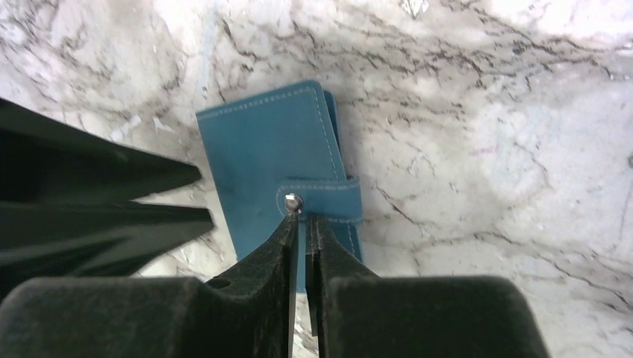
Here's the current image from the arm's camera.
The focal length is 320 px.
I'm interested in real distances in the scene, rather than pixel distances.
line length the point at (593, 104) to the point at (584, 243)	2 in
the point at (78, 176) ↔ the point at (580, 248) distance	8 in
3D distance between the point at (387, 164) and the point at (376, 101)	1 in
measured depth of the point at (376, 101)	6 in
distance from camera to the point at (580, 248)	5 in
